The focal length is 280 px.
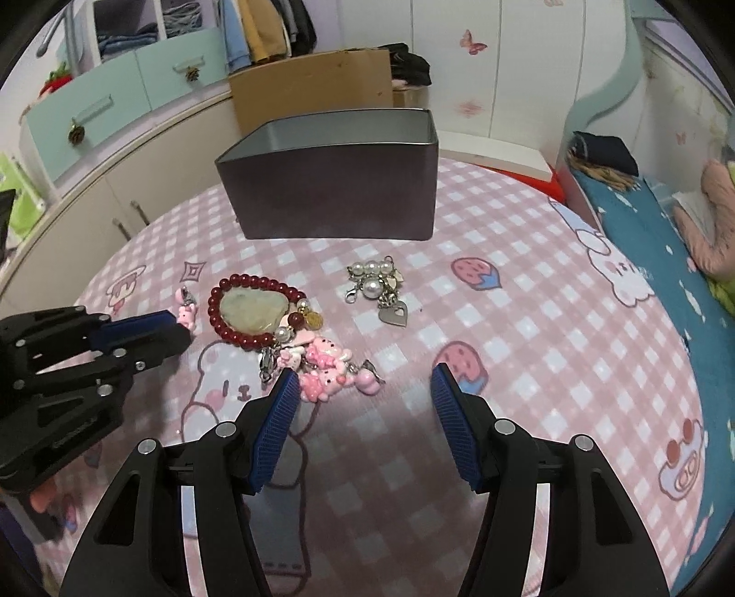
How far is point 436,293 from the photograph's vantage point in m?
0.158

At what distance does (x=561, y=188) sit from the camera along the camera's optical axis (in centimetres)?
102.3

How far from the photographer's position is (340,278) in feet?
0.563

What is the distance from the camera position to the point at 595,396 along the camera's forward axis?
0.106 meters

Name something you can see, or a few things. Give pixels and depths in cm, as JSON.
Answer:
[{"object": "open grey tin box", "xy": [336, 202], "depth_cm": 17.2}]

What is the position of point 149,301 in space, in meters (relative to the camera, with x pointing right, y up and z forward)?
(-0.166, 0.003, 0.177)

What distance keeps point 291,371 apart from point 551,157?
1.608 metres

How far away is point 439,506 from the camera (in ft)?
0.297

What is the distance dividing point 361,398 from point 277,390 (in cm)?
4.1

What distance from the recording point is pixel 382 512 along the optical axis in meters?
0.092

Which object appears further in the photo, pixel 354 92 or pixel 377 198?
pixel 354 92

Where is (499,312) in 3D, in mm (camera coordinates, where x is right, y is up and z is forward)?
(76, -4, 146)

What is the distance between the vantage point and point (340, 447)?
4.37 inches

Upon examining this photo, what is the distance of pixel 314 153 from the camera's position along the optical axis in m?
0.145

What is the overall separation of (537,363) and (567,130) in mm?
1487

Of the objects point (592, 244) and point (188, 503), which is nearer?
point (188, 503)

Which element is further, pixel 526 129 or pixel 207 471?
pixel 526 129

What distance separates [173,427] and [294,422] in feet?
0.233
